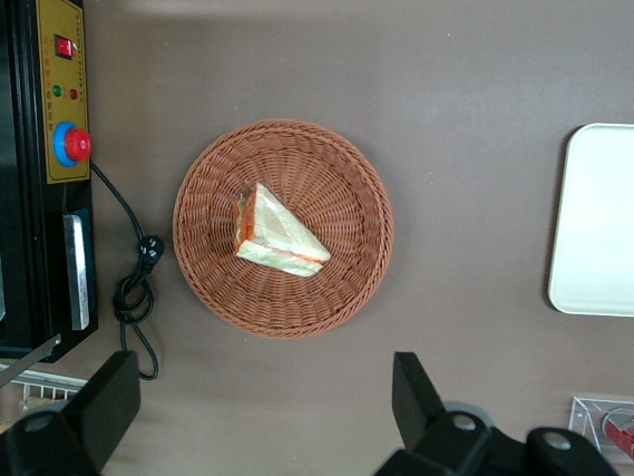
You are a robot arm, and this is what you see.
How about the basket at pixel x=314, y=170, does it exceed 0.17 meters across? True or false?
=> true
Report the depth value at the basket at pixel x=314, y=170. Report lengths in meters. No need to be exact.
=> 0.59 meters
